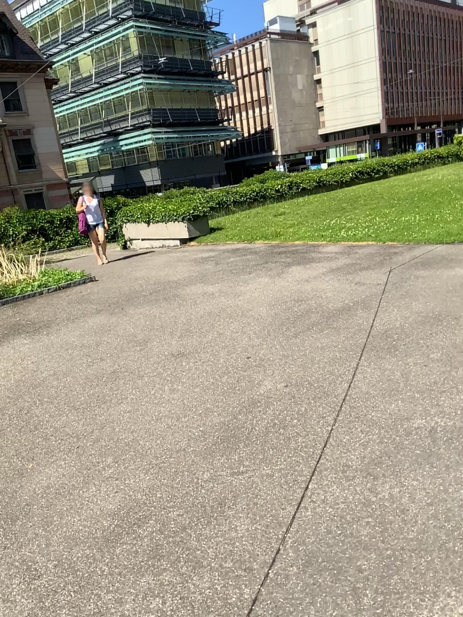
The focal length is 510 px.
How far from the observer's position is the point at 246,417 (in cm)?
299

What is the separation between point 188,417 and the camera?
3111mm

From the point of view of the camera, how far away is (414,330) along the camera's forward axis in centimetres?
390

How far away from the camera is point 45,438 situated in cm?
312

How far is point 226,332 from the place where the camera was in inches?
177

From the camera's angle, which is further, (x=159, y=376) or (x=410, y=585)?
(x=159, y=376)

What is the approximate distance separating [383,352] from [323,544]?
75.3 inches

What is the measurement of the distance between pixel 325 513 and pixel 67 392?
230cm

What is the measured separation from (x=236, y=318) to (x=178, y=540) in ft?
9.52

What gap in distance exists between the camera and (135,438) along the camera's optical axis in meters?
2.94

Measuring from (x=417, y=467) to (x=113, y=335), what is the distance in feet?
10.8

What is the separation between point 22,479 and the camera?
2717mm

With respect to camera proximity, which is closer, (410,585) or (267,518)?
(410,585)

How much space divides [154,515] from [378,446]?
1107mm

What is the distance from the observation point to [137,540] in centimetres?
211

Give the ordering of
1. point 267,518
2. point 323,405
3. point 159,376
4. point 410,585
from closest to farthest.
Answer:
1. point 410,585
2. point 267,518
3. point 323,405
4. point 159,376

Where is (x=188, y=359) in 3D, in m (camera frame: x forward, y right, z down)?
(4.05, -0.33, 0.45)

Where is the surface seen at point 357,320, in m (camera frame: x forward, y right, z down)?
(4.31, 1.07, 0.16)

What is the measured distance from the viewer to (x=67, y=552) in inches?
83.5

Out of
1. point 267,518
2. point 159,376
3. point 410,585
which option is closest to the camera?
point 410,585

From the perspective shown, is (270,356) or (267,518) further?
(270,356)

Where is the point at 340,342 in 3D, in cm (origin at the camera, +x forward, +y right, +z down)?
(390, 84, 31)

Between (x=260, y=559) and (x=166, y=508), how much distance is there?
21.8 inches
